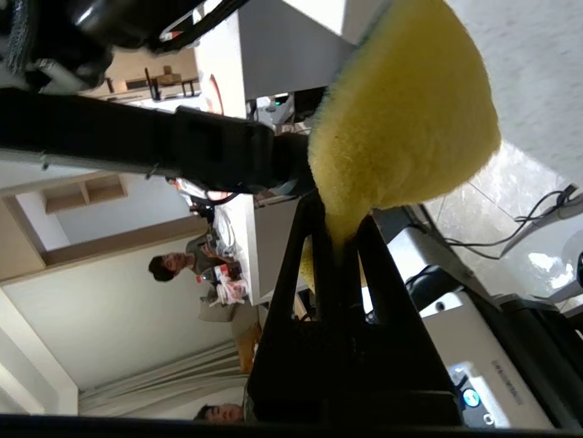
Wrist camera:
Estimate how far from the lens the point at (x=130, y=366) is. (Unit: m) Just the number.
4.440
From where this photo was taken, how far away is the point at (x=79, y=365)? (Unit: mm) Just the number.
4157
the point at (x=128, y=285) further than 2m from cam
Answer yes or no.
yes
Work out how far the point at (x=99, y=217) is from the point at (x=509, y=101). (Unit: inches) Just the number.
221.7
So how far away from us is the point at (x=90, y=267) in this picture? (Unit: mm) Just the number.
3522
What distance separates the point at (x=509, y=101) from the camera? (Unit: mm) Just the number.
270
